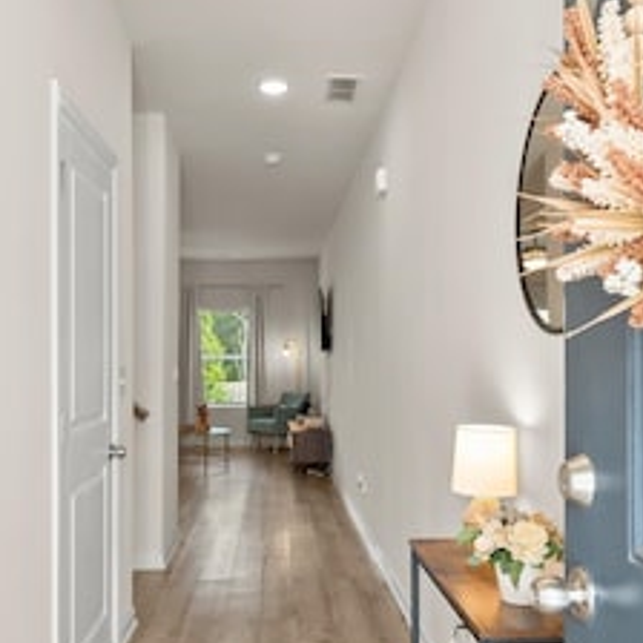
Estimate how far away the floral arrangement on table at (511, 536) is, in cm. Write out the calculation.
Edge pixels: (459, 539), (563, 539)
Physical span ≈ 24.0 cm
Span in pixels = 563 − 459 = 104 px
Focal length ≈ 790 px
Distance = focal length × physical span ÷ span in pixels = 790 × 24.0 ÷ 104 = 182.3 cm
